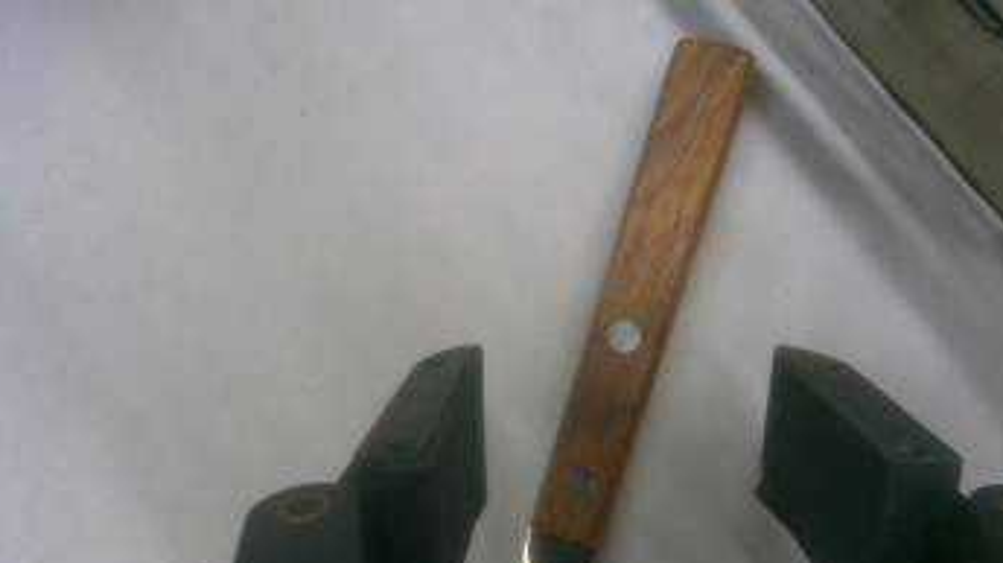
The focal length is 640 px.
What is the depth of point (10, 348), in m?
0.143
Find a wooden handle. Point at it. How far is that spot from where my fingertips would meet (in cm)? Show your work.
Where the fingertips would meet: at (617, 387), depth ≈ 11.2 cm
Wooden handle: at (712, 65), depth ≈ 12.1 cm
Forward = object depth − fingertip depth = 12.1 − 11.2 = 0.9 cm
Right of the fingertips ≈ 1.9 cm
Down from the fingertips ≈ -6.1 cm
Straight-line distance = √(forward² + right² + down²) = √(0.9² + 1.9² + (-6.1)²) = 6.5 cm
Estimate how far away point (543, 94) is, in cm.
13.5
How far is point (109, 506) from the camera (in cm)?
13.6
